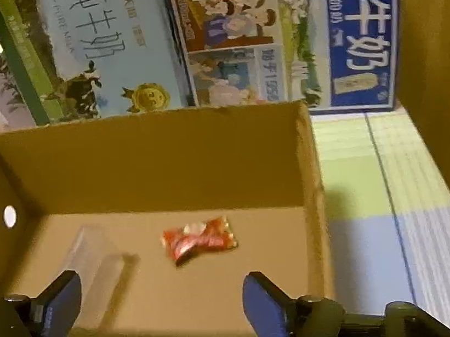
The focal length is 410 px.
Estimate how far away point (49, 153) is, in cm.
42.2
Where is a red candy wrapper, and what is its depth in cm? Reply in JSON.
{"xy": [210, 236], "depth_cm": 40.4}
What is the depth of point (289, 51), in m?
0.476
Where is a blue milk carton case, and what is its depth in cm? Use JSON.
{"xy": [277, 18], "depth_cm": 45.0}
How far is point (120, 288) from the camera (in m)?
0.395
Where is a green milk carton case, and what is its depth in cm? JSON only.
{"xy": [75, 13], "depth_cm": 43.6}
